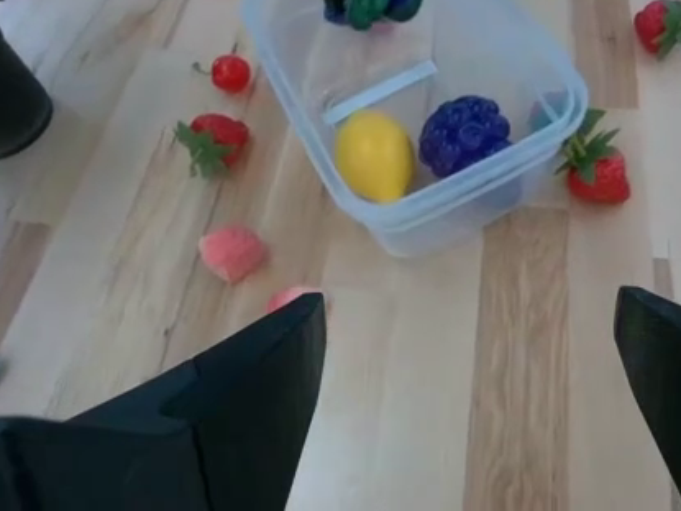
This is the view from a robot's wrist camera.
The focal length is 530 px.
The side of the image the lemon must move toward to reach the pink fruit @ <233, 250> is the left.
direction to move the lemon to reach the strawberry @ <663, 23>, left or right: right
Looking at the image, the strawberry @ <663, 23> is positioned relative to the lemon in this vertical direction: up.
